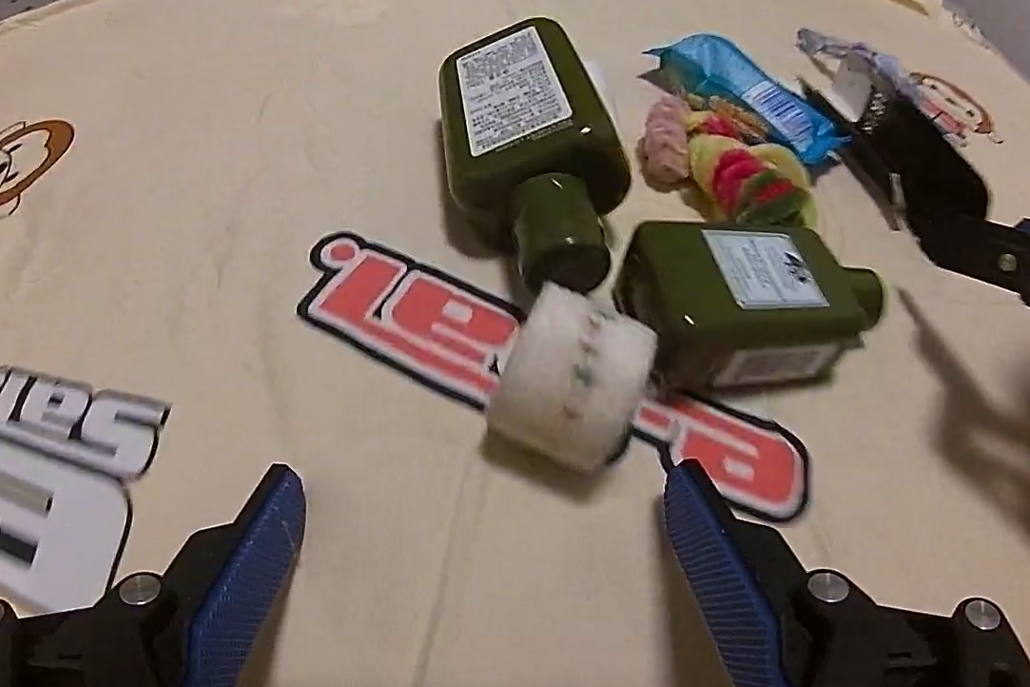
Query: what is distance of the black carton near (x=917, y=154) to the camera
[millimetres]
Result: 188 mm
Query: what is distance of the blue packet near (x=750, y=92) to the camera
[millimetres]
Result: 216 mm
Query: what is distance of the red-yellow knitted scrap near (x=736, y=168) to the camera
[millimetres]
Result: 173 mm
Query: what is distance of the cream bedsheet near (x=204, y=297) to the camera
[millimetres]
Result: 154 mm
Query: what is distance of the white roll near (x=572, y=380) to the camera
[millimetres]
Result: 112 mm
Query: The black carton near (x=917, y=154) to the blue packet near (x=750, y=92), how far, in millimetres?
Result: 78 mm
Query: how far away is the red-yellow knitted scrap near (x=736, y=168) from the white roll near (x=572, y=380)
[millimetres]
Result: 107 mm
